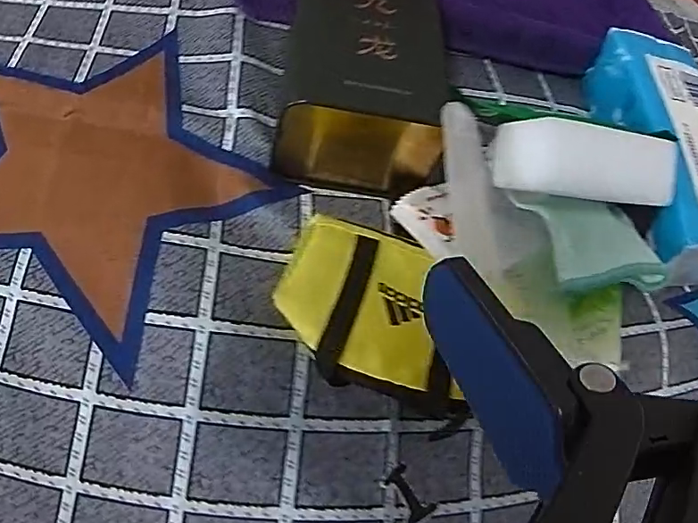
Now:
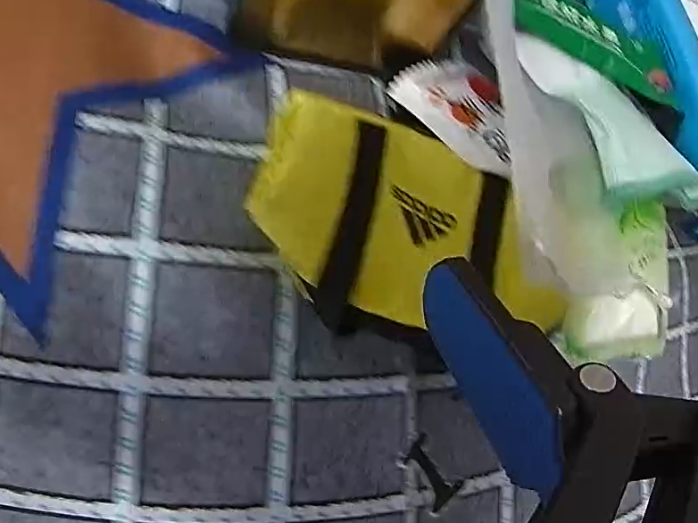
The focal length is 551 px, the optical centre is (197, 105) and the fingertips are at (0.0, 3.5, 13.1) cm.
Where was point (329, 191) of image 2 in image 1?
[330, 287]
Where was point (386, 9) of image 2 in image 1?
[395, 145]
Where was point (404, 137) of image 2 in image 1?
[392, 247]
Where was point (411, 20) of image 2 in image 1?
[412, 152]
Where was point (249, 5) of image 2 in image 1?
[282, 150]
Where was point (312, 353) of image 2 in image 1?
[319, 400]
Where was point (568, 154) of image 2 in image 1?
[522, 258]
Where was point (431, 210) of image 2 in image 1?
[409, 299]
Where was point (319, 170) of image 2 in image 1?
[324, 272]
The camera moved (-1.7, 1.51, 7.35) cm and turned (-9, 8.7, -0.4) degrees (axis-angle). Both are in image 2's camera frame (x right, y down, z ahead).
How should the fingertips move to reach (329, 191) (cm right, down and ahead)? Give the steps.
Same point in image 1: (330, 287)
Lens distortion: small
With the camera's turn undone = (330, 287) rotated by (9, -8.7, 0.4) degrees = (240, 192)
Shift in x = 240 - 329 = -89 px
Pixels from centre = 240 - 197 = 43 px
Depth = (focal length · move right - pixels from centre · move ahead) / shift = (551 · (-1.7) - 43 · 7.35) / (-89) = (-936.7 - 316.05) / (-89) = -1252.75 / (-89) = 14.1 cm
Right of the camera ≈ 3.5 cm
Down from the camera ≈ 2.3 cm
Offset = (right, down, depth) - fingertips = (3.5, 2.3, 14.1) - (0.0, 3.5, 13.1) = (3.5, -1.2, 1.0) cm
Between the fingers? maybe
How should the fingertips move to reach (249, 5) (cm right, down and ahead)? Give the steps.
Same point in image 1: (282, 150)
Lens distortion: small
With the camera's turn undone = (282, 150) rotated by (9, -8.7, 0.4) degrees = (197, 63)
Shift in y = 63 - 5 = 58 px
Pixels from centre = 63 - 105 = -42 px
Depth = (focal length · move down - pixels from centre · move ahead) / shift = (551 · 1.51 - (-42) · 7.35) / 58 = (832.01 - (-308.7)) / 58 = 1140.71 / 58 = 19.7 cm
Right of the camera = (x - centre x) · depth / focal length = (249 - 197) · 19.7 / 551 = 1.9 cm
Down from the camera = (y - centre y) · depth / focal length = (5 - 105) · 19.7 / 551 = -3.6 cm
Offset = (right, down, depth) - fingertips = (1.9, -3.6, 19.7) - (0.0, 3.5, 13.1) = (1.9, -7.1, 6.6) cm
Between the fingers? no
